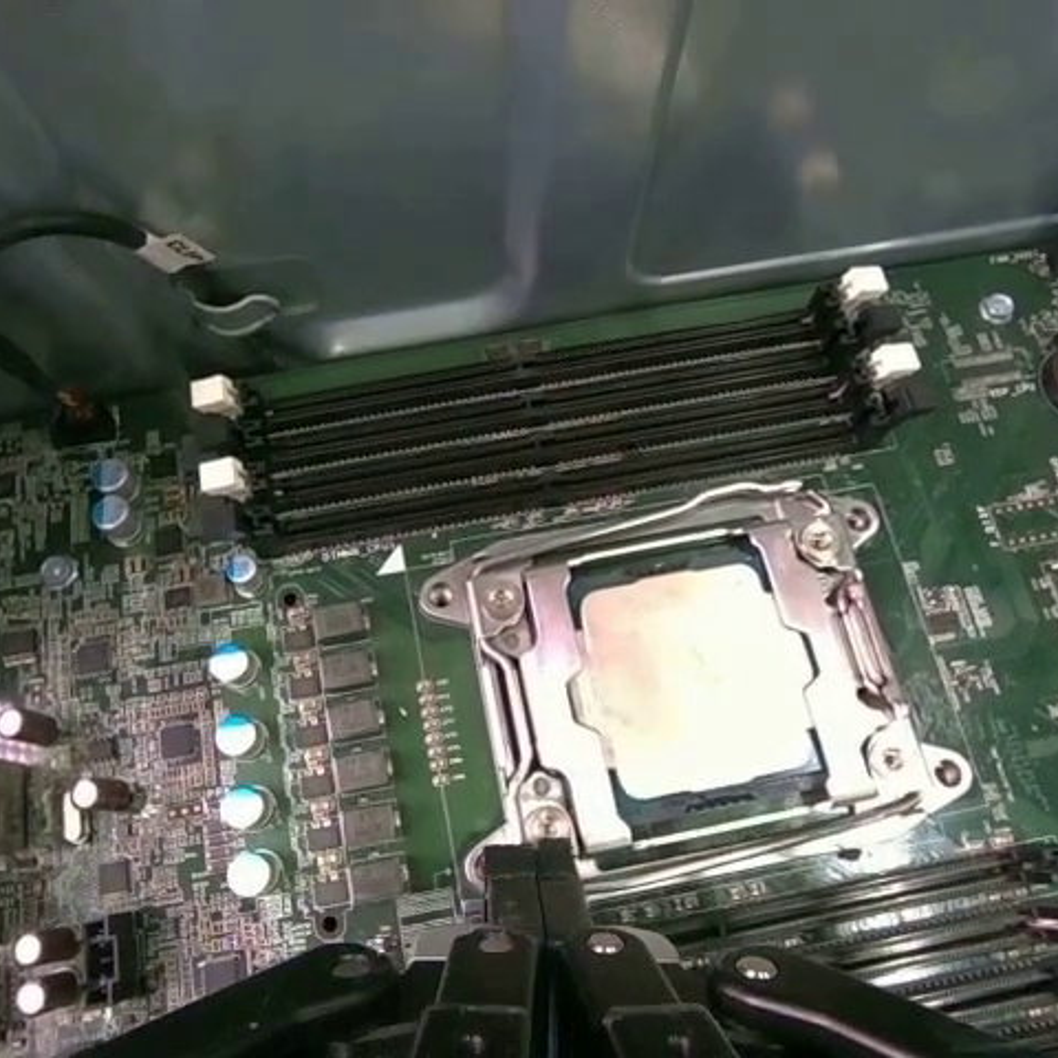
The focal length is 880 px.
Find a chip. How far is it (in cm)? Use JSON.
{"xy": [349, 671], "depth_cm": 17.7}
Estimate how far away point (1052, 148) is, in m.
0.189
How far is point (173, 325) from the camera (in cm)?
18.8
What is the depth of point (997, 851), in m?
0.170
